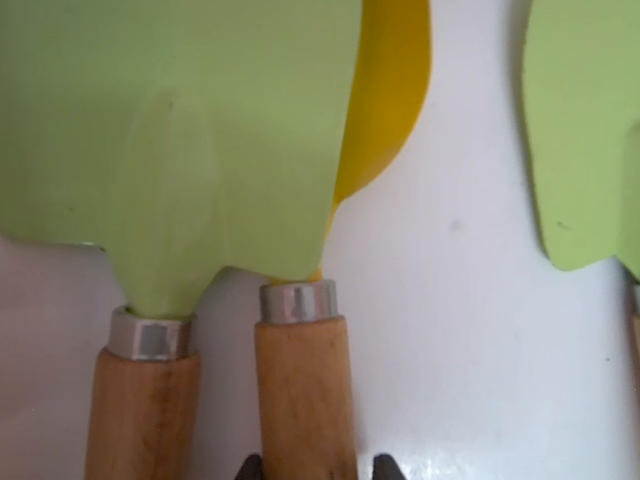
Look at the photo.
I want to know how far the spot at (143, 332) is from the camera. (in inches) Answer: The depth is 3.1 in.
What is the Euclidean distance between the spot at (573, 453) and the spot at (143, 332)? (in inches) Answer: 5.0 in or so.
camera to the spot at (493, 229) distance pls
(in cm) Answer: Around 10.5 cm.
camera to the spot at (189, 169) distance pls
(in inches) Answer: I'd estimate 3.0 in.
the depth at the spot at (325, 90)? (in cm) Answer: About 7.8 cm from the camera.
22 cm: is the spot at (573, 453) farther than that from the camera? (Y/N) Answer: N
